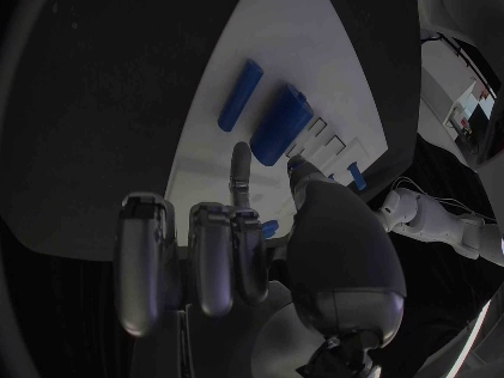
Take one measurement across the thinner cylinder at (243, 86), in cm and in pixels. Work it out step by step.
Physical size ≈ 5.1 cm
Edges: (221, 128), (257, 63)
Size in pixels = sqrt((257 - 221)^2 + (128 - 63)^2) = 74 px
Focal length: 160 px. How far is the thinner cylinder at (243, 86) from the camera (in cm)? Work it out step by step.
Depth = focal length * physical size / size in pixels = 160 * 5.1 / 74 = 11.0 cm
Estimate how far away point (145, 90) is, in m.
0.095
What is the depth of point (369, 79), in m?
0.157
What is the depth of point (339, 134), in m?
0.214
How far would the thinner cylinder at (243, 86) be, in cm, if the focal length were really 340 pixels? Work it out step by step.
Depth = focal length * physical size / size in pixels = 340 * 5.1 / 74 = 23.4 cm
